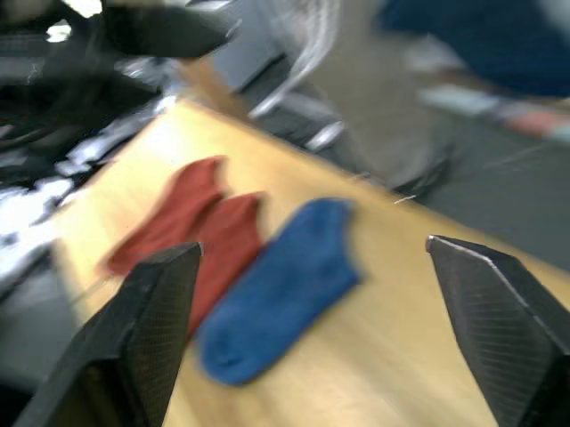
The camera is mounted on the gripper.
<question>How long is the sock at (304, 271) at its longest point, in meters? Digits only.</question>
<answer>0.154</answer>
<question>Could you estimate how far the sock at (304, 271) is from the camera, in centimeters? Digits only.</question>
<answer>28.1</answer>
